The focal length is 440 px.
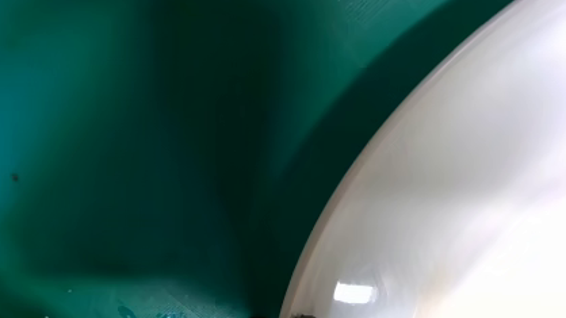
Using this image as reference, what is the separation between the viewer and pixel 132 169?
0.275 feet

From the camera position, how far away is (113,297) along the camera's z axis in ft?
0.30

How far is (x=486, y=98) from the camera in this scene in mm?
83

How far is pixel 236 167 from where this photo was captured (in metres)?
0.09

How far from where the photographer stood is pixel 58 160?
0.270 feet

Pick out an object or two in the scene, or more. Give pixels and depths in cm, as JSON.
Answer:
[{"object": "smeared white plate", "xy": [524, 210], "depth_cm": 9.1}]

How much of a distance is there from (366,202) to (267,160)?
0.02 meters

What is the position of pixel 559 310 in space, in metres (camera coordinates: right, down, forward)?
(0.064, 0.035, 0.099)

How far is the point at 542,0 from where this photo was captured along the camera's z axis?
0.259ft

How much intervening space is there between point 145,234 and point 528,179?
0.08 m

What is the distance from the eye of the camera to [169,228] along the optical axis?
8.8cm

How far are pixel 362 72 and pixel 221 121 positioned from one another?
0.090 feet

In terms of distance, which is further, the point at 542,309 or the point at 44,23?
the point at 542,309

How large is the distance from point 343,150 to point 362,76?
0.01 m

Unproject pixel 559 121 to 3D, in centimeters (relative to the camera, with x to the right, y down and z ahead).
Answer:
(5.4, -0.7, 8.6)

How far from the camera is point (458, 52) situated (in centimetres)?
8.1
